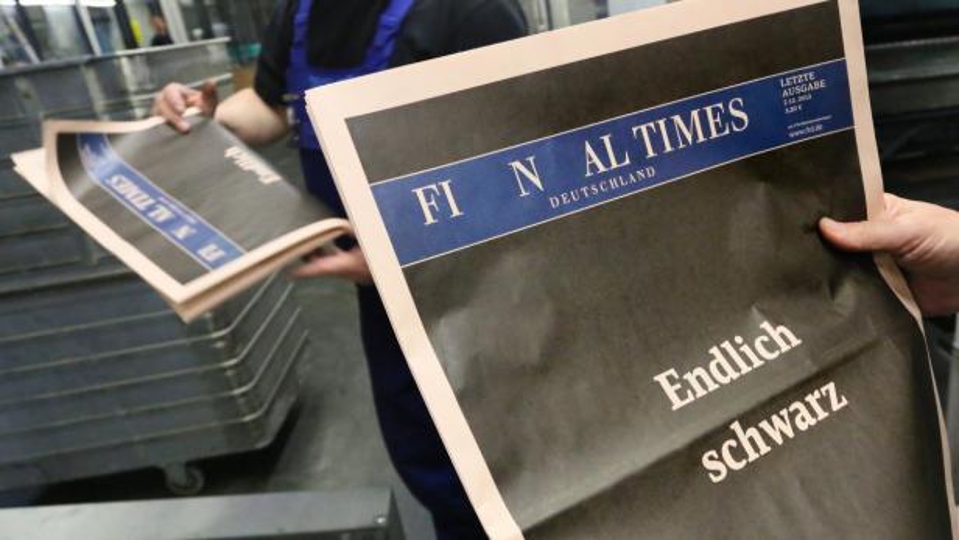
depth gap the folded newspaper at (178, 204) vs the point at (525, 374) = 12.7 inches.
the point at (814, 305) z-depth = 26.9 inches.
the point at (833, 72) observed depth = 27.4 inches.
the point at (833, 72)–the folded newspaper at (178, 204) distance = 28.3 inches.
